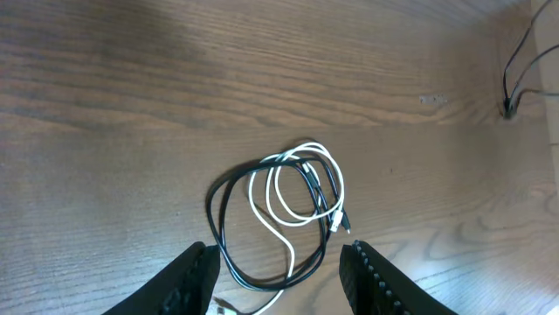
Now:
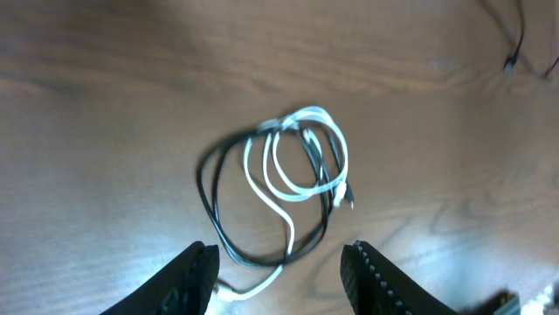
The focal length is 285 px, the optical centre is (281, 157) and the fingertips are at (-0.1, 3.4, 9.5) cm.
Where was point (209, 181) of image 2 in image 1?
[217, 210]
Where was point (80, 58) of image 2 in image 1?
[109, 101]
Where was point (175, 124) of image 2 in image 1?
[188, 158]
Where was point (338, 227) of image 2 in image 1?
[335, 251]
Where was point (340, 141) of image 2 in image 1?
[337, 172]
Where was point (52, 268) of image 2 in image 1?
[75, 289]
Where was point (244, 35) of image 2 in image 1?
[250, 77]
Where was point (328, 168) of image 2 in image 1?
[326, 197]
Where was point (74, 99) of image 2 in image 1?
[102, 137]
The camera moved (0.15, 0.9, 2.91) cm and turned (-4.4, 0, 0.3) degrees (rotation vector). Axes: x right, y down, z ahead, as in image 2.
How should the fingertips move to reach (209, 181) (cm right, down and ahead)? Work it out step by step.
Same point in image 1: (217, 210)
Lens distortion: small
Without the rotation = (217, 210) rotated by (4.4, 0, -0.3) degrees = (218, 188)
Parallax in x = 218 - 209 = 9 px, too small to triangulate
Depth ≈ 26.9 cm
Right of the camera = (x - centre x) * depth / focal length = (209 - 281) * 26.9 / 285 = -6.8 cm
Down from the camera = (y - centre y) * depth / focal length = (181 - 157) * 26.9 / 285 = 2.3 cm
Offset = (right, down, depth) - fingertips = (-6.8, 2.3, 26.9) - (-0.1, 3.4, 9.5) = (-6.7, -1.1, 17.4) cm
Between the fingers? no
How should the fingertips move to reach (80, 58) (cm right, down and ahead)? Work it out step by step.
Same point in image 1: (109, 101)
Lens distortion: small
Without the rotation = (109, 101) rotated by (4.4, 0, -0.3) degrees = (106, 79)
Parallax in x = 106 - 80 = 26 px
Pixels from centre = 106 - 281 = -175 px
Depth = (focal length * move right - pixels from centre * move ahead) / parallax = (285 * 0.15 - (-175) * 2.91) / 26 = (42.75 - (-509.25)) / 26 = 552 / 26 = 21.2 cm
Right of the camera ≈ -15.2 cm
Down from the camera ≈ -7.5 cm
Offset = (right, down, depth) - fingertips = (-15.2, -7.5, 21.2) - (-0.1, 3.4, 9.5) = (-15.1, -10.9, 11.7) cm
Between the fingers? no
